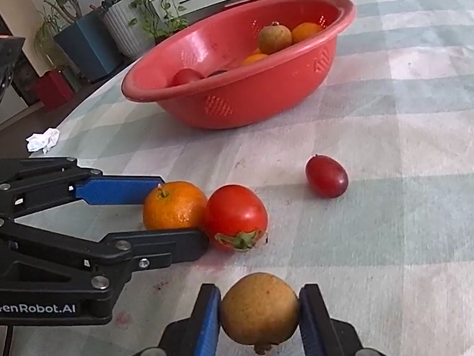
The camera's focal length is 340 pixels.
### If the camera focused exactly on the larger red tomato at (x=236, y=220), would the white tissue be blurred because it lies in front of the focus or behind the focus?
behind the focus

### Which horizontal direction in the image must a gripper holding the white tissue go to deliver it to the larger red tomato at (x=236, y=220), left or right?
right

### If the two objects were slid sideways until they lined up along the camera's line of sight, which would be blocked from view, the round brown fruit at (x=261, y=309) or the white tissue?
the white tissue

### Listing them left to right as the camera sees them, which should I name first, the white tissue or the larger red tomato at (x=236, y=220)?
the white tissue

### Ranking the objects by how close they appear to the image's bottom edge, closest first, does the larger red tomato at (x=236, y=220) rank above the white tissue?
yes

